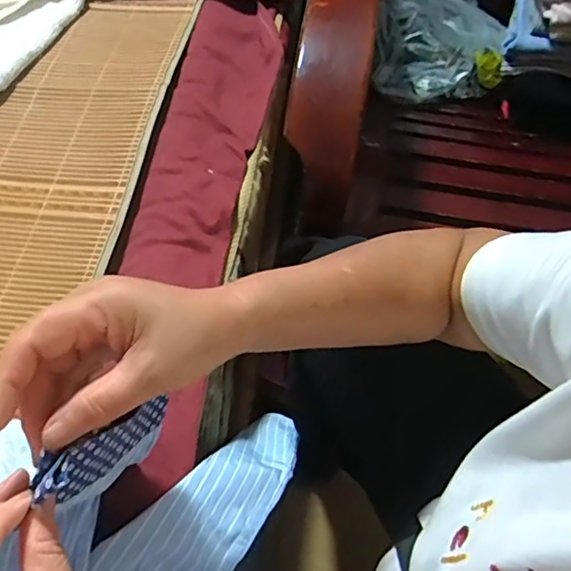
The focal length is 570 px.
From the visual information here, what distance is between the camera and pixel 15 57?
0.635 metres

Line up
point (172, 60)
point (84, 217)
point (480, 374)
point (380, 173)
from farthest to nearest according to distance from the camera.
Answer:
point (380, 173) → point (172, 60) → point (84, 217) → point (480, 374)

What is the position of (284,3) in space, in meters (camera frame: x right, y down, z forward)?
(-0.002, -0.372, 0.733)

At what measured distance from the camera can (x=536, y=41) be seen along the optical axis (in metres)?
0.783

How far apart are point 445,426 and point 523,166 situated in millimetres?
431

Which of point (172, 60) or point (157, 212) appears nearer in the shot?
point (157, 212)

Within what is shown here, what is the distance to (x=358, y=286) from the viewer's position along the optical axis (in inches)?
15.31

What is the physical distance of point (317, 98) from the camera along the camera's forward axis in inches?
20.36

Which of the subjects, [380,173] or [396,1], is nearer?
[380,173]

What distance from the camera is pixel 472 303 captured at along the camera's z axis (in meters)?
0.395

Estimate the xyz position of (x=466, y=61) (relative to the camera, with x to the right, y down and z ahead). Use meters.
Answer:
(0.266, -0.331, 0.843)

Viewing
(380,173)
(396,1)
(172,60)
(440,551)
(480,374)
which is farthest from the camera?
(396,1)

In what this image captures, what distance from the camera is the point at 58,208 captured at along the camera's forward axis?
545 millimetres

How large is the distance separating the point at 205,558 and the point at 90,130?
1.418 feet

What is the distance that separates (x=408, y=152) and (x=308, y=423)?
1.322 feet

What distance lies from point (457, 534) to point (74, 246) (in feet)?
1.283

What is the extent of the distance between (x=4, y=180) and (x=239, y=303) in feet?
1.225

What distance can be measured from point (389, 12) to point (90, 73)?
18.54 inches

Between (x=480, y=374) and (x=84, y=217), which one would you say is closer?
(x=480, y=374)

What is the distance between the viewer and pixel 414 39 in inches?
34.20

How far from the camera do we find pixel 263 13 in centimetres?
70.6

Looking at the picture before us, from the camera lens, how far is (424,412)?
53.1cm

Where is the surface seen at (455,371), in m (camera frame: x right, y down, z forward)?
(0.143, 0.072, 0.494)
